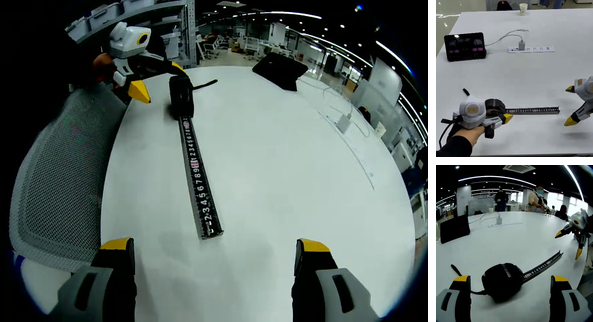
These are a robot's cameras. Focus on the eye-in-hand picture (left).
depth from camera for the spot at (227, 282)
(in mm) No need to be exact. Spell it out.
one hundred twenty-six millimetres
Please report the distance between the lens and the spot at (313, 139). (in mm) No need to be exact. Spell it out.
two hundred sixty-two millimetres
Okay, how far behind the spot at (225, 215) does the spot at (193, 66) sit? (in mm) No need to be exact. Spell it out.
seven hundred twenty-four millimetres
